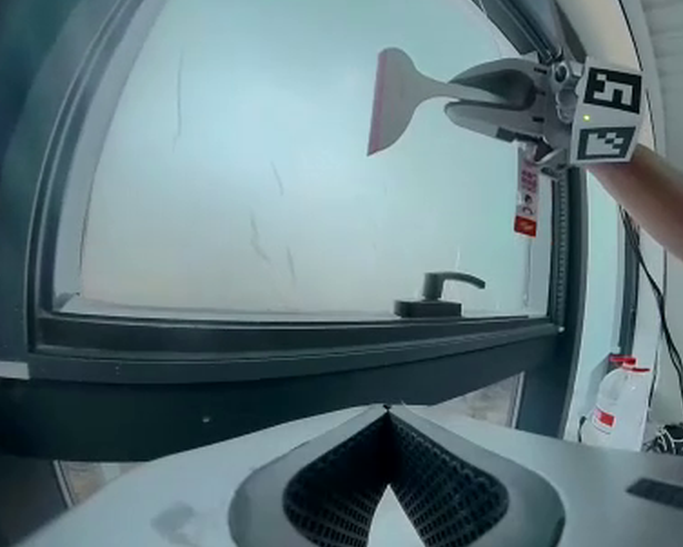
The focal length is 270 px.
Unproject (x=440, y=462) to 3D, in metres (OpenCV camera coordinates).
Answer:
(0.029, 0.059, 0.071)

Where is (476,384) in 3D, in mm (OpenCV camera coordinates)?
(197, 167, 359)

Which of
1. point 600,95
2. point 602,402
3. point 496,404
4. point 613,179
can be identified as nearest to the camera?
point 600,95

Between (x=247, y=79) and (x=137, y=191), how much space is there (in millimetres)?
163

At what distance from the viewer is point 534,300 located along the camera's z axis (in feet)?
1.786

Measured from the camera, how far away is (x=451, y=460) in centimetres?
6.7

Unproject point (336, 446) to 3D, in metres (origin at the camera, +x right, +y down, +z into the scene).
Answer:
(-0.003, 0.055, 0.079)

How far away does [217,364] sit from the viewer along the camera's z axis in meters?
0.184

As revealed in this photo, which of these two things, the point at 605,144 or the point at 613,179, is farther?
the point at 613,179

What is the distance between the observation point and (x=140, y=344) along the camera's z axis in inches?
6.72

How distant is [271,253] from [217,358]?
0.122 meters

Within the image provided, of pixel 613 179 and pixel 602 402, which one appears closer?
pixel 613 179

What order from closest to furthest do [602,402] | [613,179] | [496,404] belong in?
1. [613,179]
2. [496,404]
3. [602,402]

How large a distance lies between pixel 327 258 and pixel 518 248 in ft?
1.525

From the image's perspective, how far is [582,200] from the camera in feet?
1.637

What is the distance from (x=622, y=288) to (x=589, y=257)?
1611 mm

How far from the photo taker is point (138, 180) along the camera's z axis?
0.219 metres

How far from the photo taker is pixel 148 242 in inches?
8.89

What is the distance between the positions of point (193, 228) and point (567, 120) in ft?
1.203

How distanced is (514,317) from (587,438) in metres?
0.624

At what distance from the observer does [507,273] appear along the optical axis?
50.8 cm

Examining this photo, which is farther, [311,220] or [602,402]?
[602,402]

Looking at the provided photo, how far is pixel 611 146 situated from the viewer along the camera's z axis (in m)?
0.164
